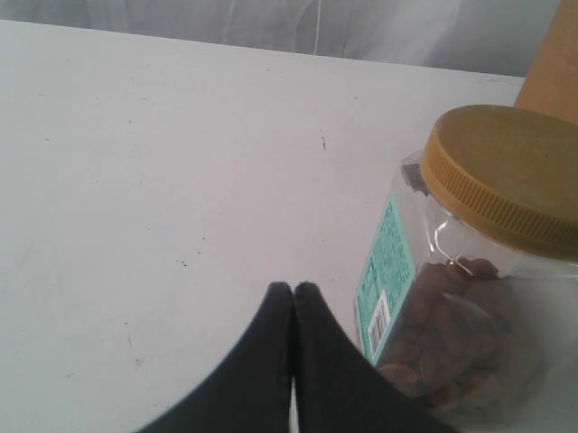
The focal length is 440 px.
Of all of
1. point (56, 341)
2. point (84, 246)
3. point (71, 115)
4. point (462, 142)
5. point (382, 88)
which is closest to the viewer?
point (462, 142)

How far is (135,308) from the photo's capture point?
289 mm

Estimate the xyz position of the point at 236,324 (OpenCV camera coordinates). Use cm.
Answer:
(-3.4, 8.3, 29.0)

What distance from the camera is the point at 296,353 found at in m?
0.091

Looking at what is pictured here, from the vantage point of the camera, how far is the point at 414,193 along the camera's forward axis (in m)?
0.212

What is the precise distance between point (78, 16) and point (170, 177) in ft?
1.641

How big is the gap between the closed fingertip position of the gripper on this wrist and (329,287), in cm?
21.0

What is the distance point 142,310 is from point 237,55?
460 millimetres

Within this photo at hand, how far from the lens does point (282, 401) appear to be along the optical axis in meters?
0.066

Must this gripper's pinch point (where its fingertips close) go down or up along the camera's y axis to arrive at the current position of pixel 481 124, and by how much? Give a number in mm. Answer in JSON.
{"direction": "up", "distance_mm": 65}

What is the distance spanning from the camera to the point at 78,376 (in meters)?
0.251

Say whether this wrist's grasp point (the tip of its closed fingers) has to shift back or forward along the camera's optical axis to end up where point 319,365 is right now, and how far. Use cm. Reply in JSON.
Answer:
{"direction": "back", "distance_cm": 4.2}

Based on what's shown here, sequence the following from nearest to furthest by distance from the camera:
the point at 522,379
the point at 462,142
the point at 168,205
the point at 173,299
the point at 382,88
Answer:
1. the point at 462,142
2. the point at 522,379
3. the point at 173,299
4. the point at 168,205
5. the point at 382,88

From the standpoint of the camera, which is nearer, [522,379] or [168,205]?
[522,379]

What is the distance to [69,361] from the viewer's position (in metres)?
0.257

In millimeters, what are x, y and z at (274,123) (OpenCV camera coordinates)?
(-16, -84, 508)

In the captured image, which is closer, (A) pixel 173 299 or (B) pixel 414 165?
(B) pixel 414 165

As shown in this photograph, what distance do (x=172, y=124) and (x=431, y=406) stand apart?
1.190 feet

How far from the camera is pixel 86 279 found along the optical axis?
0.303 meters

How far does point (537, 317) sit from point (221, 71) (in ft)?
1.657

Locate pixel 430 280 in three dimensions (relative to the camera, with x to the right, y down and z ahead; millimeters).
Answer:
(62, 36, 194)

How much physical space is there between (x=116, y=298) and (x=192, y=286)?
0.162 feet

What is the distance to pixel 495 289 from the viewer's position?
0.597 ft

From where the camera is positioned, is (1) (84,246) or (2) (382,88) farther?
(2) (382,88)

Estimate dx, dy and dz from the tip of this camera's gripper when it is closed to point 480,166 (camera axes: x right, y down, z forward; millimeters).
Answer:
(76, -44, 60)

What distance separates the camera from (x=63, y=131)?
1.443 ft

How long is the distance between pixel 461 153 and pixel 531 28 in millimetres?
677
